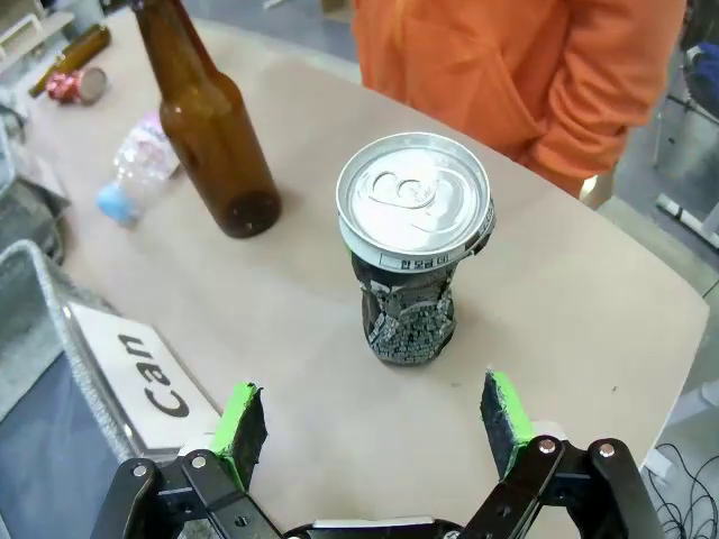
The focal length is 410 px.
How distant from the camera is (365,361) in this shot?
0.802ft

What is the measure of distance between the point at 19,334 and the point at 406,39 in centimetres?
44.5

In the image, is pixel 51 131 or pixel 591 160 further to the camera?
pixel 51 131

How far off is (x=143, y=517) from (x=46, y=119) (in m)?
0.685

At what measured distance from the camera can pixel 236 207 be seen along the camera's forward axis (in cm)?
27.0

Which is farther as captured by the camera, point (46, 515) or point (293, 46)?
point (293, 46)

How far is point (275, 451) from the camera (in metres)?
0.220

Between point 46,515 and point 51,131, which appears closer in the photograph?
point 46,515

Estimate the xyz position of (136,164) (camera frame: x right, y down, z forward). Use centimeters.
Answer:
(-19.7, -10.1, 31.1)

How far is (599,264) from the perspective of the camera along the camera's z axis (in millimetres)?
261

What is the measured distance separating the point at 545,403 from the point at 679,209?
5.501 ft

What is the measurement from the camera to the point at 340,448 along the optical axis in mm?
218

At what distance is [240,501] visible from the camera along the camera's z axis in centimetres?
7.8

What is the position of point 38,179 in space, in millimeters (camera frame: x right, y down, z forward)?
(-336, -104, 320)

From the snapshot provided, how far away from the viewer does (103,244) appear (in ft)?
1.041

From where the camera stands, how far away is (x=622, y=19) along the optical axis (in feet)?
0.758

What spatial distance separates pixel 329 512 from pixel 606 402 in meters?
0.177

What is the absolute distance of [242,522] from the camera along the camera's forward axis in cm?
7.3

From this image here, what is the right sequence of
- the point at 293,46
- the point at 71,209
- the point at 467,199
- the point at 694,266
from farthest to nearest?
the point at 293,46
the point at 694,266
the point at 71,209
the point at 467,199

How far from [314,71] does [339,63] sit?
1.788 m

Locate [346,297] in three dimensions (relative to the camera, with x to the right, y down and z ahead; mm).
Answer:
(-9, 12, 267)

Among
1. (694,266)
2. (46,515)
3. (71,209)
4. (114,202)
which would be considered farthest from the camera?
(694,266)

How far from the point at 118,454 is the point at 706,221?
6.409ft
